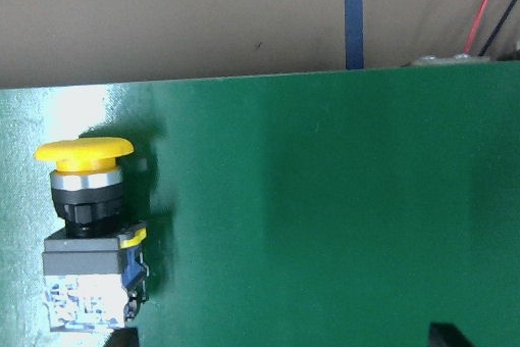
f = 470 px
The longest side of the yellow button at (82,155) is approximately 0.038 metres.
